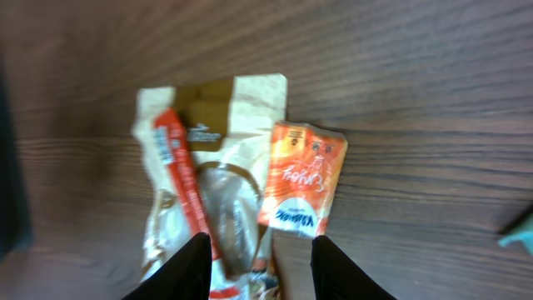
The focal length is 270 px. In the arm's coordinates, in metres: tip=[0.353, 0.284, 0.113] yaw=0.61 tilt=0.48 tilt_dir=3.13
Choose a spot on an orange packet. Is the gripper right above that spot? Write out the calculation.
Orange packet: pixel (308, 150)
Where the gripper would land: (319, 182)
Error right in the picture: about -0.007 m
Error up in the picture: about 0.021 m
Picture right, in the arm's axes = (cos(yaw), sin(yaw)) = (cos(0.61), sin(0.61)) = (0.820, 0.573)
Picture up, in the arm's axes = (-sin(yaw), cos(yaw)) = (-0.573, 0.820)
Move = error right * picture right + error up * picture up = -0.007 * (0.820, 0.573) + 0.021 * (-0.573, 0.820) = (-0.018, 0.013) m
Goal = tip + move = (0.353, 0.284) + (-0.018, 0.013) = (0.335, 0.297) m
Length of the move = sqrt((-0.018)^2 + 0.013^2) = 0.022 m
Lined up (within 0.02 m)? 0.022 >= 0.02, so no
